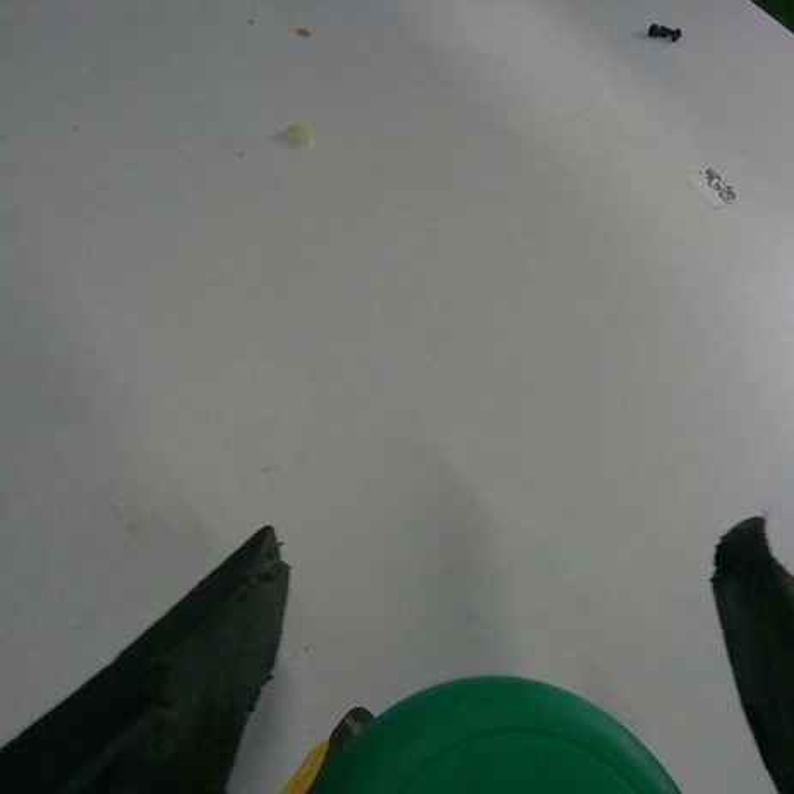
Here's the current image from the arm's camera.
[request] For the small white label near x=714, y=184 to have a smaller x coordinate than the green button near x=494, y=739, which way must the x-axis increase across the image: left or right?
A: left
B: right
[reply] A
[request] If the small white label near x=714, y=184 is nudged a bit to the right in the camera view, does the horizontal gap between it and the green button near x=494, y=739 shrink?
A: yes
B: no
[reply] B
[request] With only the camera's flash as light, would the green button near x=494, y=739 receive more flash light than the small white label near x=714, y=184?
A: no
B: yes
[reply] B
